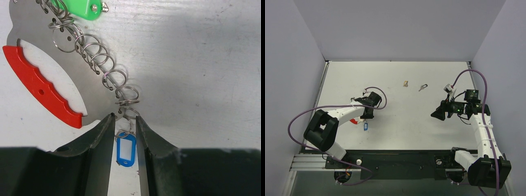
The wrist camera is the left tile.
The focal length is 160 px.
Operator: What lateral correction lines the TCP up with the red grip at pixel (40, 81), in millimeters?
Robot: Probably 92 mm to the left.
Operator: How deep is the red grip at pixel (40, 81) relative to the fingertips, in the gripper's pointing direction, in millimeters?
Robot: Roughly 41 mm ahead of the tips.
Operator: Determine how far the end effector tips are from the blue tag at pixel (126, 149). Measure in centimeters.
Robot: 5.4 cm away.
